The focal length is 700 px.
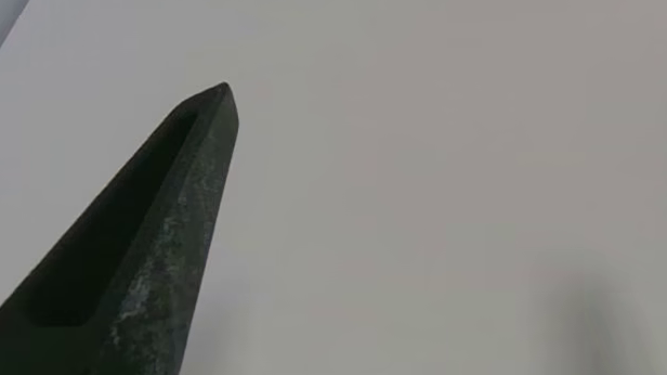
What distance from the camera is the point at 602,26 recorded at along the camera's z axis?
0.829 ft

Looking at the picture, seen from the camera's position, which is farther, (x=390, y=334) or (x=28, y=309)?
(x=390, y=334)

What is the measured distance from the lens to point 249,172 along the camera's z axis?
27.0 cm

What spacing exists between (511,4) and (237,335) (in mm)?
166

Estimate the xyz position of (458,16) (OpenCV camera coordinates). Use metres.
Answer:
(0.053, -0.072, 0.286)

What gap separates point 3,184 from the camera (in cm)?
31.6

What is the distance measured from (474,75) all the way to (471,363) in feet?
0.374

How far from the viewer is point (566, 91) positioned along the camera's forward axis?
23.9 centimetres

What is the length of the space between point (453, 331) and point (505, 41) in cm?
12.3

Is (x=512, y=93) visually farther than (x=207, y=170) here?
Yes

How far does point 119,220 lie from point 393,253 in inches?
5.50

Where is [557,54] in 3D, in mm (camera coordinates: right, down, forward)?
(85, -50, 252)

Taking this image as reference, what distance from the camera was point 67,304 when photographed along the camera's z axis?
83mm

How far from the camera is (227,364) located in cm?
22.1

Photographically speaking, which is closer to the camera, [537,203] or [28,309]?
[28,309]

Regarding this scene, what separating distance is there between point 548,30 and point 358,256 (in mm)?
117

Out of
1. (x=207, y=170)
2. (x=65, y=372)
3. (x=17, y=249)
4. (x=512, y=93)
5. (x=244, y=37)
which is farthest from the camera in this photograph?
(x=244, y=37)

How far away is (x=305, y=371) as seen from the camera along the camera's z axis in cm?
21.0

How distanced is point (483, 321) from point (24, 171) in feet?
0.699

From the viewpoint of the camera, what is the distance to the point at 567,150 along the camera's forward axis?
0.732 ft

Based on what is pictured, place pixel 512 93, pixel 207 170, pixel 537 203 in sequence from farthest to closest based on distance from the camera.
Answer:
1. pixel 512 93
2. pixel 537 203
3. pixel 207 170

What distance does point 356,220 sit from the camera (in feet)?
0.778

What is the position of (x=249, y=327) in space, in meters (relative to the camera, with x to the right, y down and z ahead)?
(-0.024, 0.043, 0.226)
